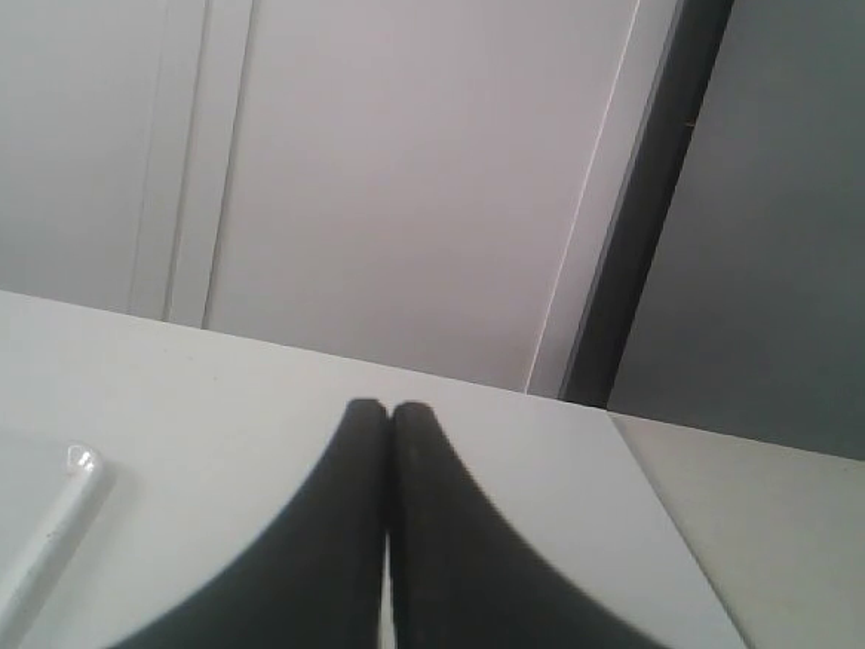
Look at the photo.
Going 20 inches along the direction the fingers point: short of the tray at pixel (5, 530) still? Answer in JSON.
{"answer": false}
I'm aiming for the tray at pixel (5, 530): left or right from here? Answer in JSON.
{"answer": "left"}
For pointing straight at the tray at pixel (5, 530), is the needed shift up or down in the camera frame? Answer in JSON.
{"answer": "down"}
